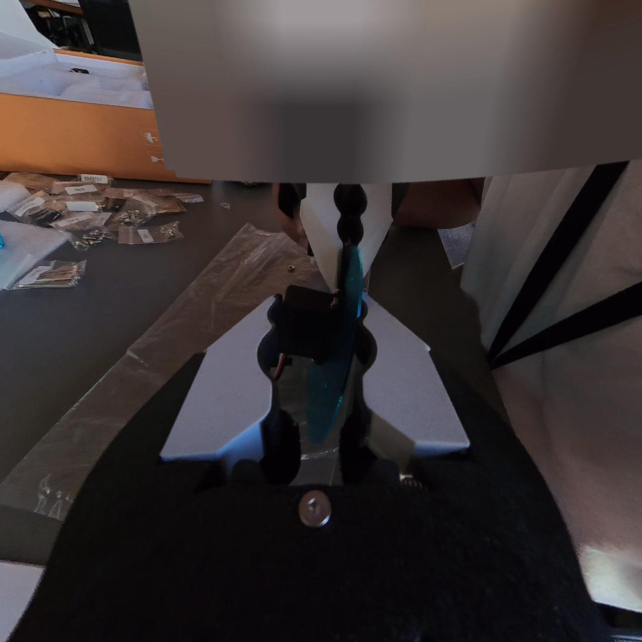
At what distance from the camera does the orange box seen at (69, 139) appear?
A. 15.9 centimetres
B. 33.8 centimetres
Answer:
B. 33.8 centimetres
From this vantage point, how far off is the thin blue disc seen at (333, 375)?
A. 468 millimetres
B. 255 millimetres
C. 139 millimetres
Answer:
C. 139 millimetres
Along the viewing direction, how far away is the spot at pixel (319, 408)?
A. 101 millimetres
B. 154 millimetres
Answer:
B. 154 millimetres
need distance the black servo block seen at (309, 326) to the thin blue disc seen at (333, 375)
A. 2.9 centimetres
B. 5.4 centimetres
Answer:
A. 2.9 centimetres
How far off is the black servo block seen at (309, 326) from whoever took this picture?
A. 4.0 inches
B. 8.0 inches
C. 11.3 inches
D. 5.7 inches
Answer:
D. 5.7 inches
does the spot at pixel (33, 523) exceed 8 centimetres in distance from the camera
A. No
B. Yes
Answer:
B. Yes
